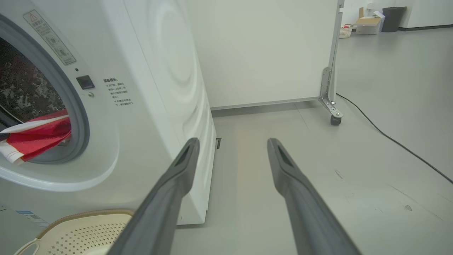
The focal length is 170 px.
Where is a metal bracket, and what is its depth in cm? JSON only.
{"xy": [324, 100], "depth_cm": 81.8}
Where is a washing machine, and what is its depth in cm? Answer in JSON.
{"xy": [107, 51], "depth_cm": 21.0}
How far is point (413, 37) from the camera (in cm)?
168.5
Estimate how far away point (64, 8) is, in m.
0.183
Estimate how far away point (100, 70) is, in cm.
22.2
